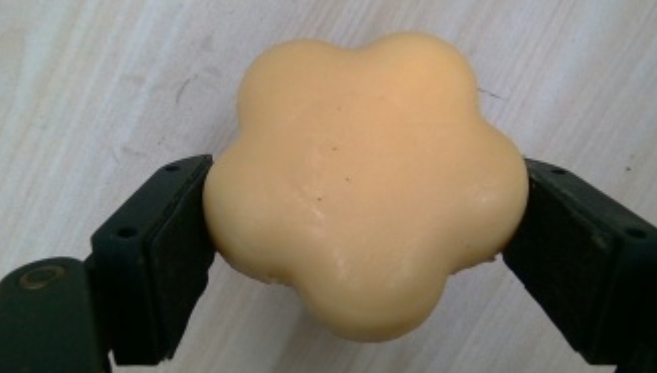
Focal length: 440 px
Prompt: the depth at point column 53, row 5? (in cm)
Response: I'd say 14.6 centimeters.

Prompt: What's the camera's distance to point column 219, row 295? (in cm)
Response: The depth is 14.7 centimeters.

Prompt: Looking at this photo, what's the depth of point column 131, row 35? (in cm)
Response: 14.7 centimeters or so.

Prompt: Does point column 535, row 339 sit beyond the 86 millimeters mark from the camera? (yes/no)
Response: yes

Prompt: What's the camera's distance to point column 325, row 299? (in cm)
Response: 7.2 centimeters, roughly.

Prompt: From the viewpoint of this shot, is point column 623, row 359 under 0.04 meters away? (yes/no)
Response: no

